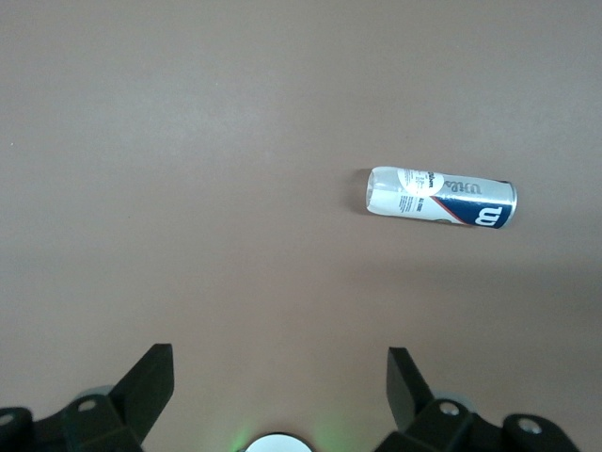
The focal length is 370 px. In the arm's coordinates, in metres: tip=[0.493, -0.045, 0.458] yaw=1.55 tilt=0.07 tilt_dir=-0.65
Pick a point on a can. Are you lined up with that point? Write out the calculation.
Can: pixel (400, 192)
Spot straight below the gripper: (309, 226)
Gap right in the image ≈ 0.136 m
Gap up in the image ≈ 0.060 m
Image right, in the arm's axes = (cos(yaw), sin(yaw)) = (cos(1.55), sin(1.55)) = (0.021, 1.000)
Image up, in the arm's axes = (-sin(yaw), cos(yaw)) = (-1.000, 0.021)
Move = gap right × image right + gap up × image up = 0.136 × (0.021, 1.000) + 0.060 × (-1.000, 0.021) = (-0.057, 0.137) m
Goal = tip + move = (0.493, -0.045) + (-0.057, 0.137) = (0.436, 0.092) m
Distance to move = √((-0.057)² + 0.137²) = 0.148 m
Lined up (within 0.02 m)? 0.148 ≥ 0.02, so no
